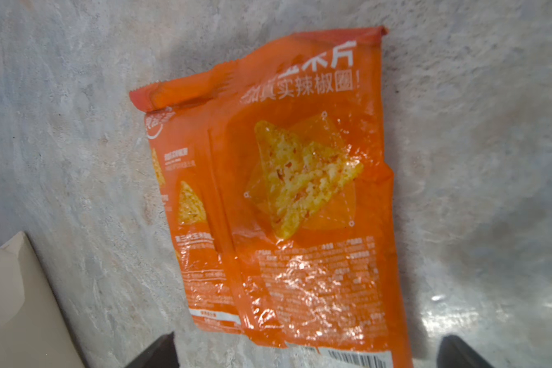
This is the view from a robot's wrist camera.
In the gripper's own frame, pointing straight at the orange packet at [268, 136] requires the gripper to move up.
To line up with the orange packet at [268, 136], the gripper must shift left.
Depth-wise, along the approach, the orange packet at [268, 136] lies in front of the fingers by 3.9 centimetres.
